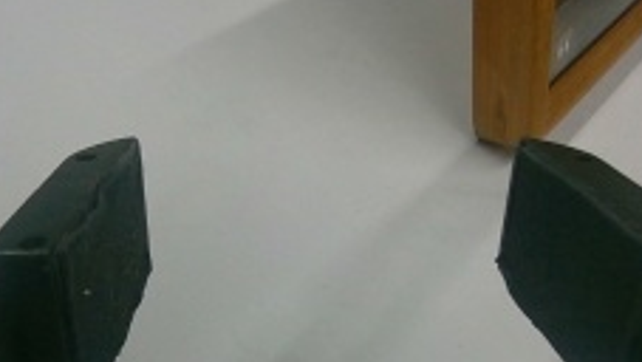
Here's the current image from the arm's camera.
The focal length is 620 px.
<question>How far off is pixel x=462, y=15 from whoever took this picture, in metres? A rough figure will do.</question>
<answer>0.27</answer>
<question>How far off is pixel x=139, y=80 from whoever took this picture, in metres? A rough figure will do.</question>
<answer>0.20</answer>
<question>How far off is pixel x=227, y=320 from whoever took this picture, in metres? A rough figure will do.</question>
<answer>0.15</answer>
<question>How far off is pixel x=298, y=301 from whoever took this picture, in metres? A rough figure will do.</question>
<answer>0.16</answer>
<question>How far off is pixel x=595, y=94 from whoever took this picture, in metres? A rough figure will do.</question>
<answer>0.25</answer>
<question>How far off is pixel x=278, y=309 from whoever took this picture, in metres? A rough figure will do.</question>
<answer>0.15</answer>
